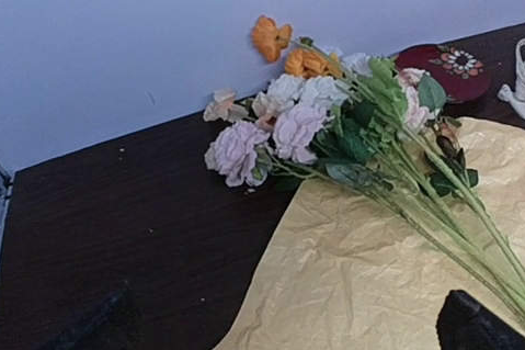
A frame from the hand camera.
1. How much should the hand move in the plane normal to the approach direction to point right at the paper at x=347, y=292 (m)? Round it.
Right 0.06 m and down 0.19 m.
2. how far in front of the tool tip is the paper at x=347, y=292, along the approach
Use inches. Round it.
Roughly 6 in.
